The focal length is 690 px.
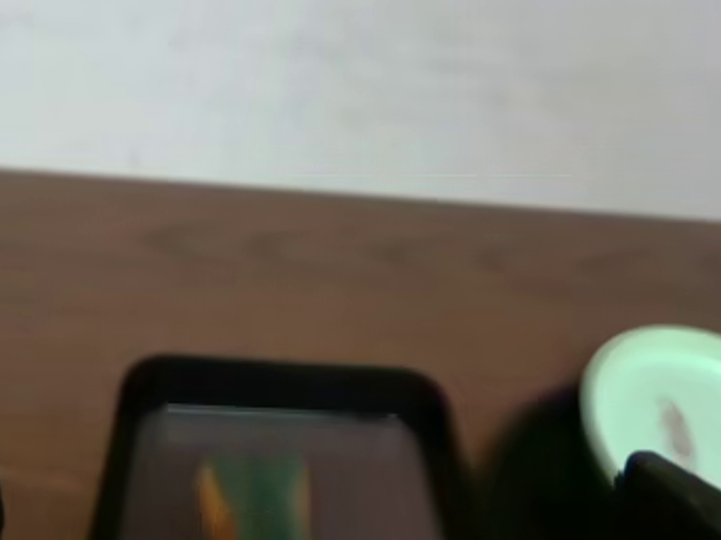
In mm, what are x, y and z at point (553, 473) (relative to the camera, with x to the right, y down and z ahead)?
(116, 123, 427)

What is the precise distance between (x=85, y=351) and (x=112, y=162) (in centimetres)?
23.7

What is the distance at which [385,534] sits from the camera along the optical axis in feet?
1.215

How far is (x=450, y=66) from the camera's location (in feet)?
2.000

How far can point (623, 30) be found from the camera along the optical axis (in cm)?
61.6

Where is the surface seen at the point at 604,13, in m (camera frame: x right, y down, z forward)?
(0.212, -0.225, 0.604)

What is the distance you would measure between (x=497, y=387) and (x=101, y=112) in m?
0.402

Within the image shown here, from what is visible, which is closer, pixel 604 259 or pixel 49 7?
pixel 49 7

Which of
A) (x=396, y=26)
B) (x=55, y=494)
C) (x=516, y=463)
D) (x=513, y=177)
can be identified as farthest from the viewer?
(x=513, y=177)

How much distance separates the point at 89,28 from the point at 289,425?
0.363 metres

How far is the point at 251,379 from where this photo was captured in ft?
1.350

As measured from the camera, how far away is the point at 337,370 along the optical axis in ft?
1.371

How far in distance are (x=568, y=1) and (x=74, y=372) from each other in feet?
1.630

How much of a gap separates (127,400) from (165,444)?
0.110 feet

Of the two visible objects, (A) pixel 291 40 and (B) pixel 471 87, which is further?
(B) pixel 471 87

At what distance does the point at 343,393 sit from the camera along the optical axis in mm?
426

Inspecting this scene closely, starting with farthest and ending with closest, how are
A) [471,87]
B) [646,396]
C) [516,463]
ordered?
[471,87], [646,396], [516,463]

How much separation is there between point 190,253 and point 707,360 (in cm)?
39.4

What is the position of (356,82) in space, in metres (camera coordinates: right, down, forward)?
(-0.005, -0.167, 0.604)

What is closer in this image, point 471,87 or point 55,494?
point 55,494

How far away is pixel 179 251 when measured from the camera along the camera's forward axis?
1.802ft

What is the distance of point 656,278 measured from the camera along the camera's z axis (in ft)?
2.136

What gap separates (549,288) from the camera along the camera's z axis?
0.601m
